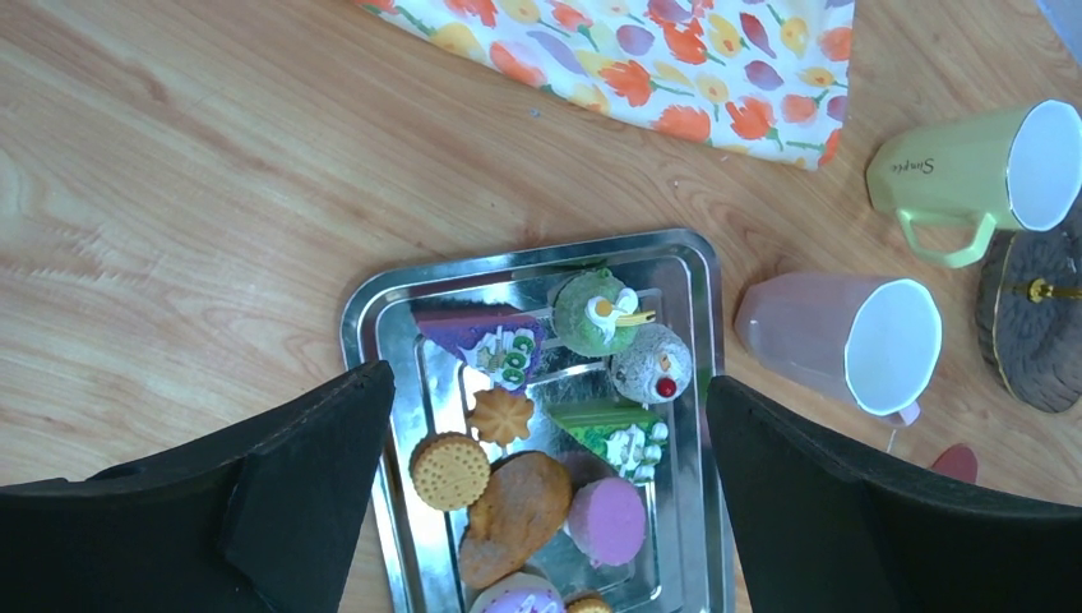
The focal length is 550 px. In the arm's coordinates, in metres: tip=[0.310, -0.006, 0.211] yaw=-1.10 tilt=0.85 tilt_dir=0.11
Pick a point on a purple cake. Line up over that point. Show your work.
Purple cake: pixel (486, 335)
Spot straight below the gripper: (432, 312)
Offset right in the image ≈ 0.027 m
Offset up in the image ≈ -0.011 m
Image right, in the arm's axes = (cos(yaw), sin(yaw)) = (cos(-1.10), sin(-1.10)) = (0.454, -0.891)
Image up, in the arm's axes = (-sin(yaw), cos(yaw)) = (0.891, 0.454)
Move = offset right × image right + offset up × image up = 0.027 × (0.454, -0.891) + (-0.011) × (0.891, 0.454) = (0.002, -0.029) m
Target = tip + move = (0.310, -0.006) + (0.002, -0.029) = (0.312, -0.035) m
Length of the move = √(0.002² + (-0.029)²) = 0.029 m
Lined up to begin with (within 0.02 m)? 0.029 ≥ 0.02, so no
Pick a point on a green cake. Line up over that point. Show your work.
Green cake: pixel (618, 431)
Spot straight below the gripper: (432, 312)
Offset right in the image ≈ 0.115 m
Offset up in the image ≈ -0.076 m
Image right, in the arm's axes = (cos(yaw), sin(yaw)) = (cos(-1.10), sin(-1.10)) = (0.454, -0.891)
Image up, in the arm's axes = (-sin(yaw), cos(yaw)) = (0.891, 0.454)
Move = offset right × image right + offset up × image up = 0.115 × (0.454, -0.891) + (-0.076) × (0.891, 0.454) = (-0.016, -0.137) m
Target = tip + move = (0.310, -0.006) + (-0.016, -0.137) = (0.294, -0.143) m
Length of the move = √((-0.016)² + (-0.137)²) = 0.138 m
Lined up to begin with (within 0.02 m)? 0.138 ≥ 0.02, so no
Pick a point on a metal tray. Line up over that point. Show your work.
Metal tray: pixel (678, 577)
Spot straight below the gripper: (432, 312)
Offset right in the image ≈ 0.196 m
Offset up in the image ≈ -0.219 m
Image right, in the arm's axes = (cos(yaw), sin(yaw)) = (cos(-1.10), sin(-1.10)) = (0.454, -0.891)
Image up, in the arm's axes = (-sin(yaw), cos(yaw)) = (0.891, 0.454)
Move = offset right × image right + offset up × image up = 0.196 × (0.454, -0.891) + (-0.219) × (0.891, 0.454) = (-0.106, -0.274) m
Target = tip + move = (0.310, -0.006) + (-0.106, -0.274) = (0.204, -0.280) m
Length of the move = √((-0.106)² + (-0.274)²) = 0.294 m
Lined up to begin with (within 0.02 m)? 0.294 ≥ 0.02, so no
